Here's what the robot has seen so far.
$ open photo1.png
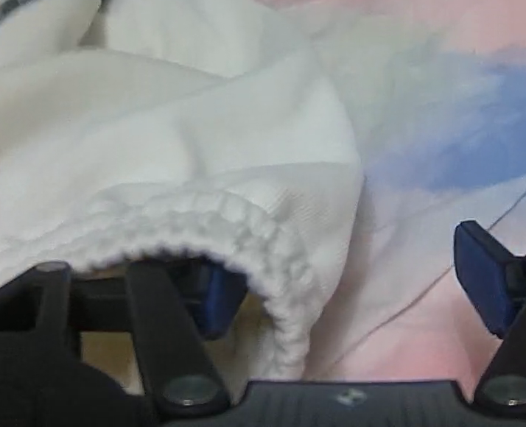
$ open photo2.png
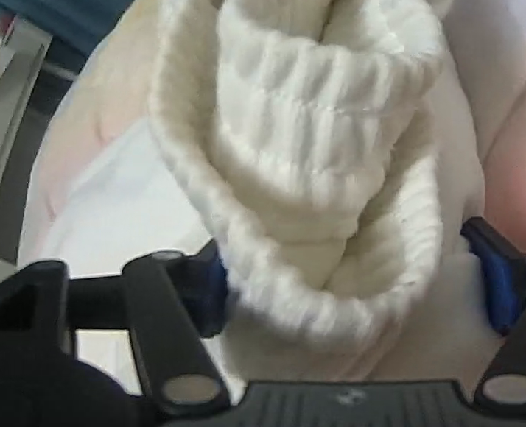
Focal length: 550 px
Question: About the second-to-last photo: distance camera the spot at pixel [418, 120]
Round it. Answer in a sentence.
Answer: Its depth is about 33 cm.

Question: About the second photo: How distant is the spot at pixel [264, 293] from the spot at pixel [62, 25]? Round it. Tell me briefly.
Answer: About 205 cm apart.

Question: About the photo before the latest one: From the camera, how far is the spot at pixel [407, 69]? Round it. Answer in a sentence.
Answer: The spot at pixel [407, 69] sits about 37 cm away.

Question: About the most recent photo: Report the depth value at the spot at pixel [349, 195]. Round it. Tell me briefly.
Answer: 11 cm.

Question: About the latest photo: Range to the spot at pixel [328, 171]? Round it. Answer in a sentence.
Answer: I'd estimate 11 cm.

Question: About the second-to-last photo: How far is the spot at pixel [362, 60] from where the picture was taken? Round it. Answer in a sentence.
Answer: The depth is 39 cm.

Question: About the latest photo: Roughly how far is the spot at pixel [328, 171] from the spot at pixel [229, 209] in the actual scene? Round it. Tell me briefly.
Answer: 2 cm or so.

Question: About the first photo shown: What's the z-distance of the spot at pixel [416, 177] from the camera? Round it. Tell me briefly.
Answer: Approximately 30 cm.

